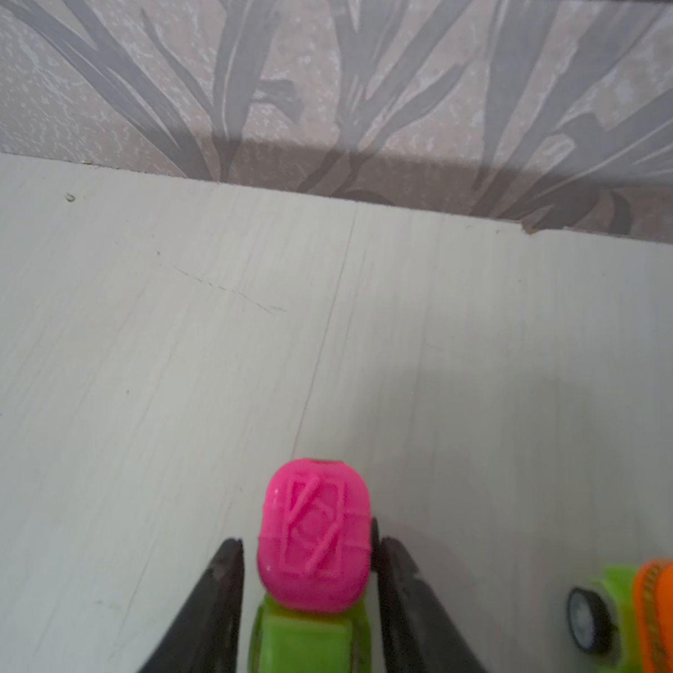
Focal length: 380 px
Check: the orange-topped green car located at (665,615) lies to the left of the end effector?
No.
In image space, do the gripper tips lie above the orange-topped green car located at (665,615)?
Yes.
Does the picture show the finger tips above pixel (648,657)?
Yes.
